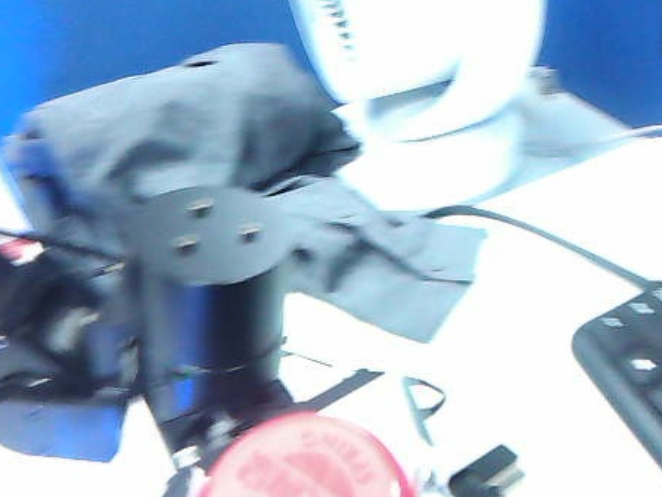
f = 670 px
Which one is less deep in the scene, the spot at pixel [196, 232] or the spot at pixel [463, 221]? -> The spot at pixel [196, 232].
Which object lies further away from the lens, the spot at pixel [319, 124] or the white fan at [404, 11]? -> The spot at pixel [319, 124].
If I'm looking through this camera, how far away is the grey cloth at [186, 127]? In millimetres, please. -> 481 millimetres.
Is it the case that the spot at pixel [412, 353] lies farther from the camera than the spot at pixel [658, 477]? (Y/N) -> Y.
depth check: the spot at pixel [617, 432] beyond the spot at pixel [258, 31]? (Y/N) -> N.
